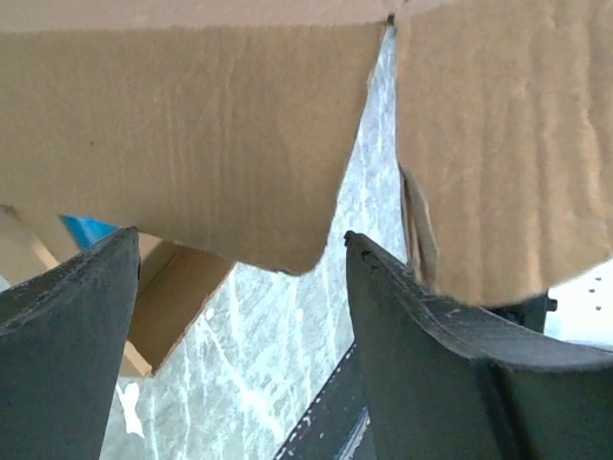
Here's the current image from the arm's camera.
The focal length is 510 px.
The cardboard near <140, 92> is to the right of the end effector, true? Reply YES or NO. NO
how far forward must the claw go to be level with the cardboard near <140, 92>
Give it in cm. 2.2 cm
